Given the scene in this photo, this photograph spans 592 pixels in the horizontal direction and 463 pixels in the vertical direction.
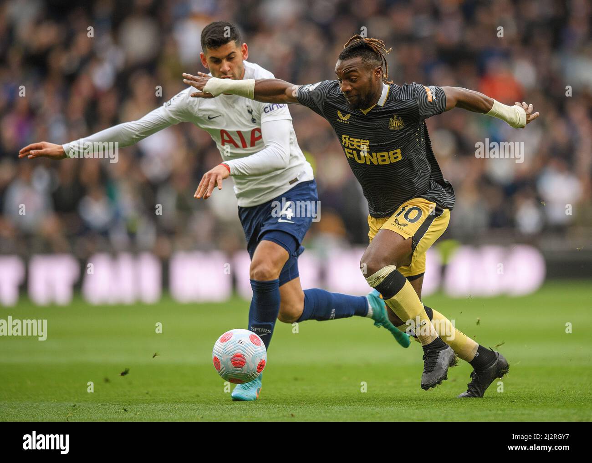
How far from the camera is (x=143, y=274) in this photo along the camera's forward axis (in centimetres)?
1505

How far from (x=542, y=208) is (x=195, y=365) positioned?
31.7 feet

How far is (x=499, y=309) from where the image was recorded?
43.5ft

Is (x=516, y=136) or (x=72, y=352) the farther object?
(x=516, y=136)

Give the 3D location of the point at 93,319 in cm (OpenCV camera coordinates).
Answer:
(-300, 131, 1262)

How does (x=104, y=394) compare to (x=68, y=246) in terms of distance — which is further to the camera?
(x=68, y=246)

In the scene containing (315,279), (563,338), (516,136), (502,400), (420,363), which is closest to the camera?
(502,400)

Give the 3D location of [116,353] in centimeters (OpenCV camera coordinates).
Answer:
(-198, 135, 938)

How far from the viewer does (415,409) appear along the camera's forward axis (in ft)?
17.7

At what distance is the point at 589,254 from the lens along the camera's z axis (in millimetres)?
15297

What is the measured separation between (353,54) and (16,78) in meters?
13.3

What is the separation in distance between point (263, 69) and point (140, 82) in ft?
34.3

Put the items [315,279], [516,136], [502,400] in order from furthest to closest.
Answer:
1. [516,136]
2. [315,279]
3. [502,400]

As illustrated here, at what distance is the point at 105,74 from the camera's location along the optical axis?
1748 centimetres

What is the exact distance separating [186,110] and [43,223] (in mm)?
8996

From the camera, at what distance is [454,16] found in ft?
63.4

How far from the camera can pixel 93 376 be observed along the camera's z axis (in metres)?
7.83

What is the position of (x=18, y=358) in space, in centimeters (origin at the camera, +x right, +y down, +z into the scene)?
(-300, 138, 924)

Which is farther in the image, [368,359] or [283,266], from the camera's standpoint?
[368,359]

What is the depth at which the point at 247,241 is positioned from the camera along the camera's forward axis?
7227mm

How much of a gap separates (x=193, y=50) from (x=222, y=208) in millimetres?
3849

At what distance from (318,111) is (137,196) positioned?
9.79 meters

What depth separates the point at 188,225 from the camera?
15.4m
